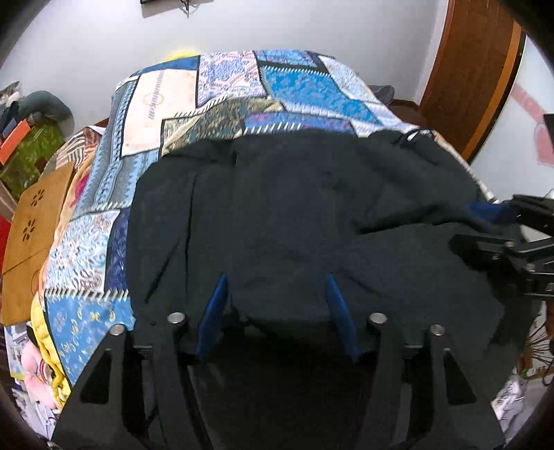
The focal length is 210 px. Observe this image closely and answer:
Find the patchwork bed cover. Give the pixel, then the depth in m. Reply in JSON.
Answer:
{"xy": [221, 86], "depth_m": 0.432}

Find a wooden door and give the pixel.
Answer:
(474, 69)

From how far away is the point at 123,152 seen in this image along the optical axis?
1.064ft

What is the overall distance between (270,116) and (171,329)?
12.35 inches

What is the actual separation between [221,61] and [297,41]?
93.1 cm

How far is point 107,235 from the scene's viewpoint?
8.43 inches

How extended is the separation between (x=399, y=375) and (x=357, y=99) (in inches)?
24.24

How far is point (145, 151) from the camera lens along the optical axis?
334mm

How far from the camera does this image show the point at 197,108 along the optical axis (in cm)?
39.9

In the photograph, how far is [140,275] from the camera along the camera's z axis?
163 millimetres

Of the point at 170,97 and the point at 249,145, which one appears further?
the point at 170,97

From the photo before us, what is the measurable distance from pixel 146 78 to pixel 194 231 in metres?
0.513

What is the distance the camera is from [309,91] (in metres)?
0.473

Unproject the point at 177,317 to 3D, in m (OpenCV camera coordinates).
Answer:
(-0.040, 0.038, 0.073)

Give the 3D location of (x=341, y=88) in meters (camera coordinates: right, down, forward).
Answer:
(0.187, -0.393, 0.511)

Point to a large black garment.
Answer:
(294, 215)

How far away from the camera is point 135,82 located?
14.54 inches

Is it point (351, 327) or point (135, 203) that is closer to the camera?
point (351, 327)

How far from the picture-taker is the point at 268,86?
1.478 feet
